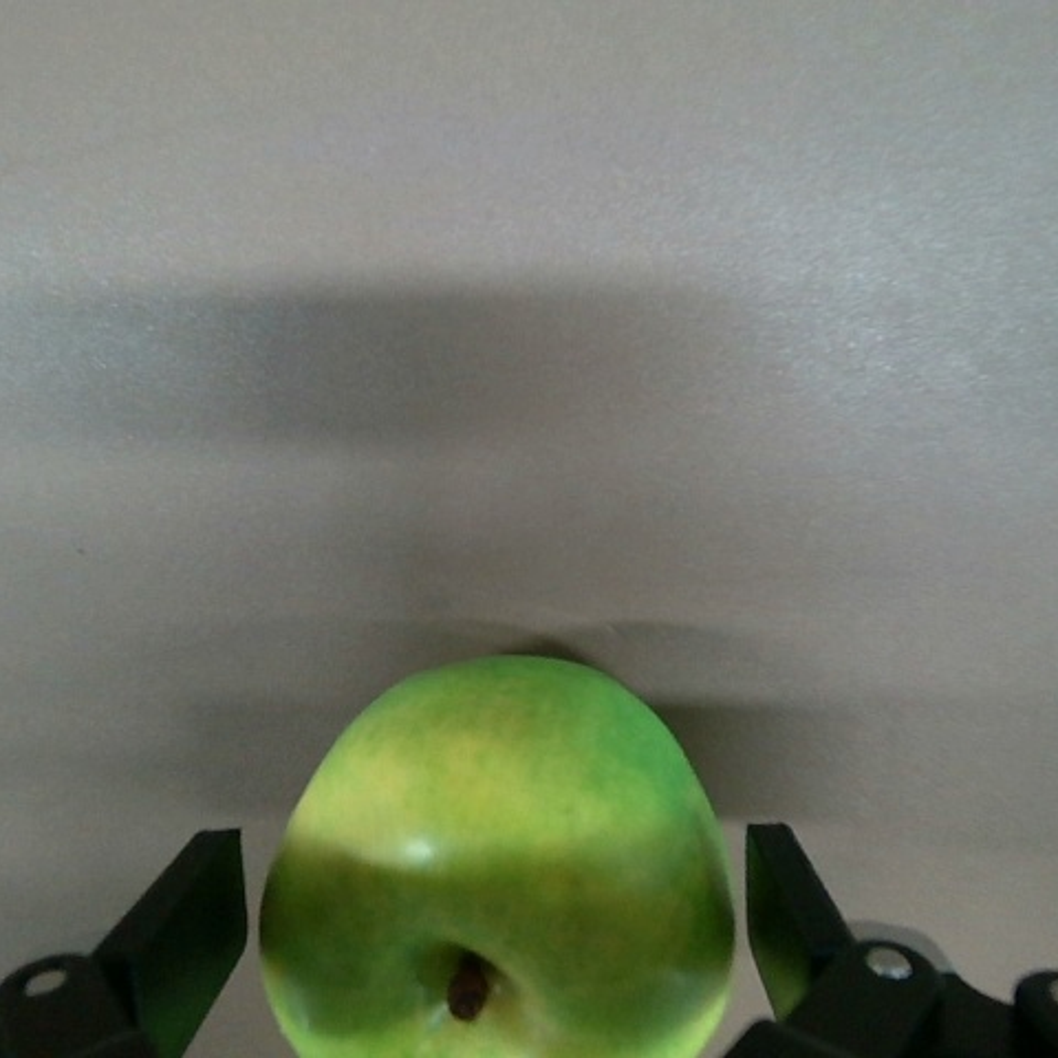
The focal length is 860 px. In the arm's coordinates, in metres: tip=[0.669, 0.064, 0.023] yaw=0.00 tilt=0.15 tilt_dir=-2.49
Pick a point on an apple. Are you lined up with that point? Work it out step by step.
Apple: at (499, 871)
Going straight down, the gripper lands at: (495, 842)
Offset right in the picture ≈ 0.008 m
Offset up in the picture ≈ 0.020 m (as if seen from straight overhead; perspective puts the point's pixel below the landing spot)
Picture right, in the arm's axes = (cos(yaw), sin(yaw)) = (cos(0.00), sin(0.00)) = (1.000, 0.000)
Picture up, in the arm's axes = (-sin(yaw), cos(yaw)) = (0.000, 1.000)
Move = offset right × picture right + offset up × picture up = 0.008 × (1.000, 0.000) + 0.020 × (0.000, 1.000) = (0.008, 0.020) m
Goal = tip + move = (0.669, 0.064) + (0.008, 0.020) = (0.677, 0.084) m
Length of the move = √(0.008² + 0.020²) = 0.022 m
Lined up (within 0.02 m)? 0.022 ≥ 0.02, so no
